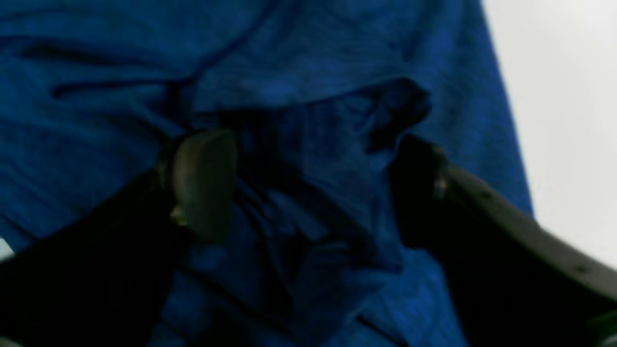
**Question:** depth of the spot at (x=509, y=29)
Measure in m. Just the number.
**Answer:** 0.119

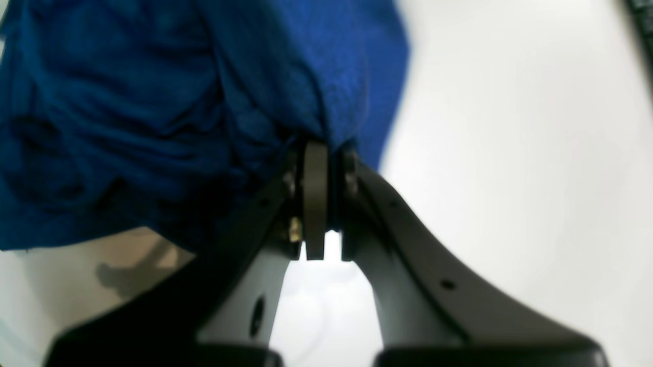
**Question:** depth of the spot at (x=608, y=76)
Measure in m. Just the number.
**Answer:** 0.248

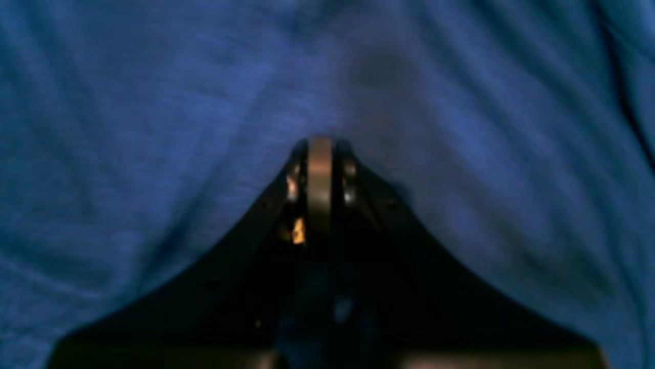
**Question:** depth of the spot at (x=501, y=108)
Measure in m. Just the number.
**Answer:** 0.113

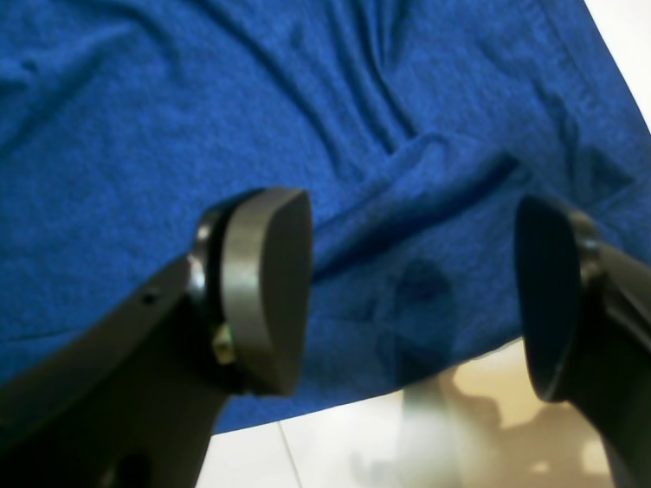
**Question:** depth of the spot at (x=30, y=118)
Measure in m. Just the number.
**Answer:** 0.269

